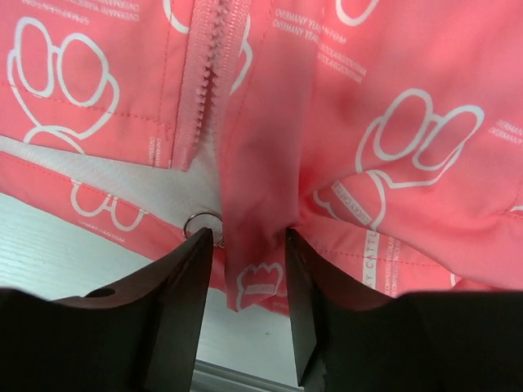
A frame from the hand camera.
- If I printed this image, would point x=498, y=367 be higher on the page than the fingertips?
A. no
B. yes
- A.
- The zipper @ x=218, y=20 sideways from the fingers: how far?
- Left by 0.8 cm.
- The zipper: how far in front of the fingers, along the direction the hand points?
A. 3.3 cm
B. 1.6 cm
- A.
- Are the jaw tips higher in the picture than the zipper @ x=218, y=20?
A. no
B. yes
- A.
